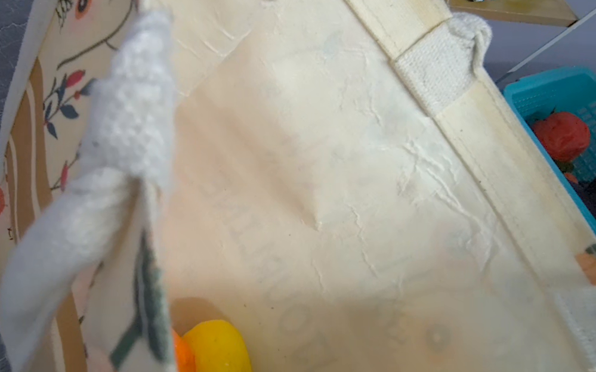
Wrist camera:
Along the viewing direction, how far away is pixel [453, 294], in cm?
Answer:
26.5 centimeters
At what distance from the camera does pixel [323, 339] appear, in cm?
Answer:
29.3 centimeters
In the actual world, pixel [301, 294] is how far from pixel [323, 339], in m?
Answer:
0.032 meters
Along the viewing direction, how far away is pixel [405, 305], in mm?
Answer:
278 millimeters
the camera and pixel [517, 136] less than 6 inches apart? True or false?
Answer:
false
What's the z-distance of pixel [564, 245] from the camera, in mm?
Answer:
241 millimeters
